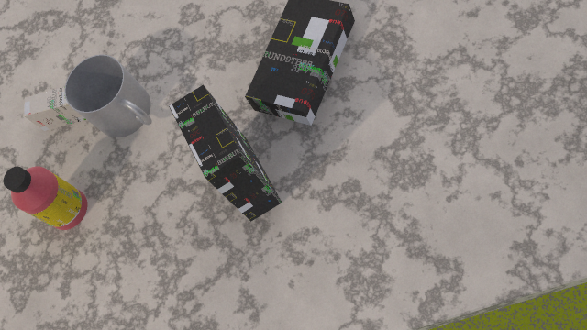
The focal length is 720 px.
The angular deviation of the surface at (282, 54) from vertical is 90 deg.
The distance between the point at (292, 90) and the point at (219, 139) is 16.8 centimeters.
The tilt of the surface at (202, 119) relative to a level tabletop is 0 deg.
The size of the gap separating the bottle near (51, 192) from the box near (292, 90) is 25.9 centimeters.
